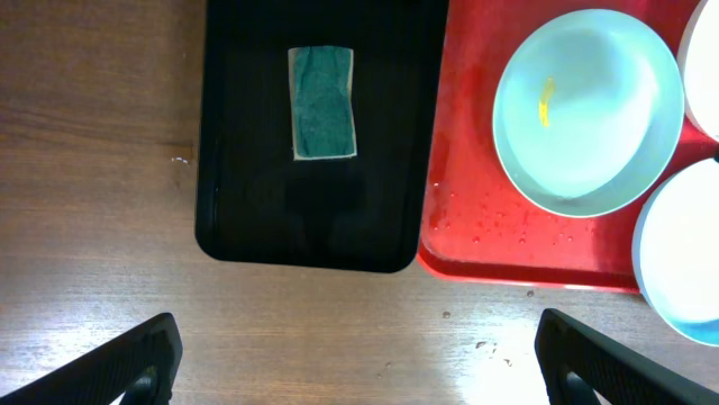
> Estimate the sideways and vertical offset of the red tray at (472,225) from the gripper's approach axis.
Right 10.9 cm, down 10.4 cm
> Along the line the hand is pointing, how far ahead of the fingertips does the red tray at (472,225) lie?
24.0 cm
